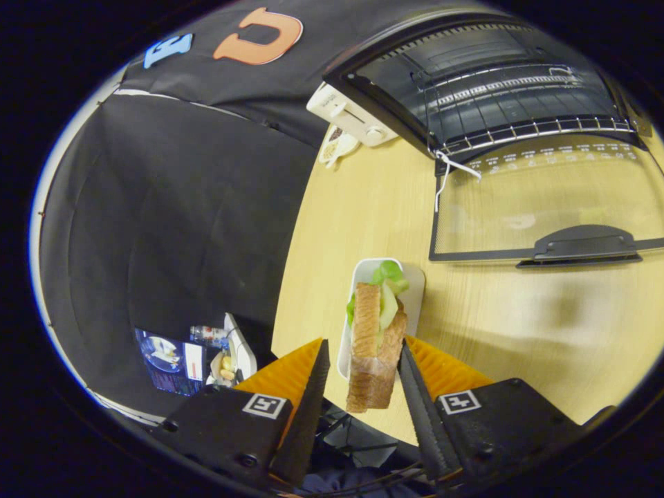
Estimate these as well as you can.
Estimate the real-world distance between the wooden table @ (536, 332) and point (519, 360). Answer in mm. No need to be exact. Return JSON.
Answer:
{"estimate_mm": 32}
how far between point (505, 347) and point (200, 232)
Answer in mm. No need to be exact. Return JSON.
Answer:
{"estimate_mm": 812}
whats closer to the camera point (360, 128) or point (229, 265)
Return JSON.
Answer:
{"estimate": "point (360, 128)"}
